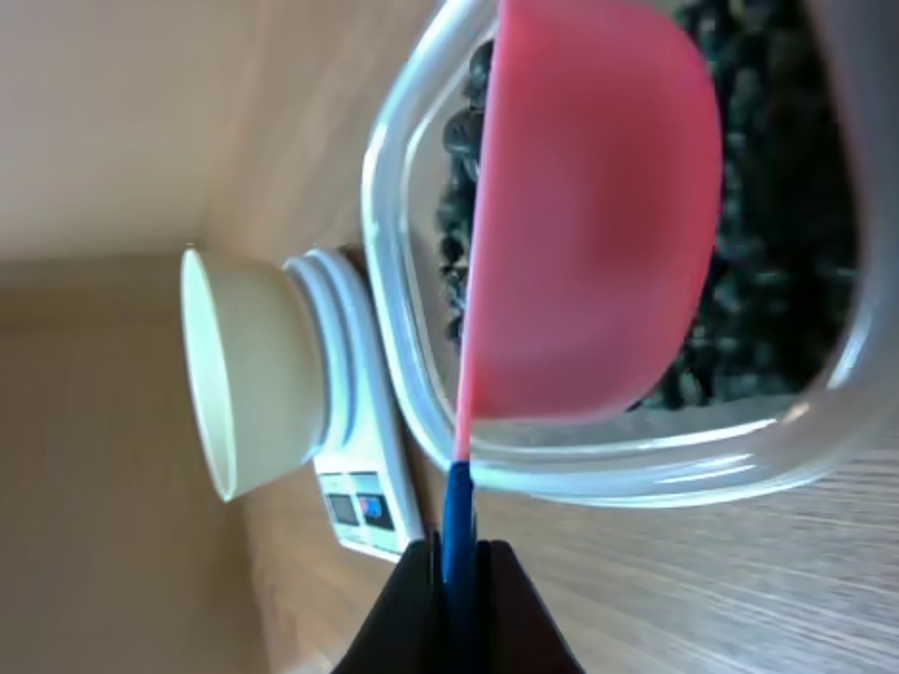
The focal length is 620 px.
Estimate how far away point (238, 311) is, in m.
0.354
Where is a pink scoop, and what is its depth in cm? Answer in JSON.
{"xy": [599, 188], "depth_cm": 9.1}
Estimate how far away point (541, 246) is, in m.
0.090
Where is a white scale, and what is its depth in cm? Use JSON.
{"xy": [361, 456], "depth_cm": 40.5}
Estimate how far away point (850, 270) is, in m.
0.101
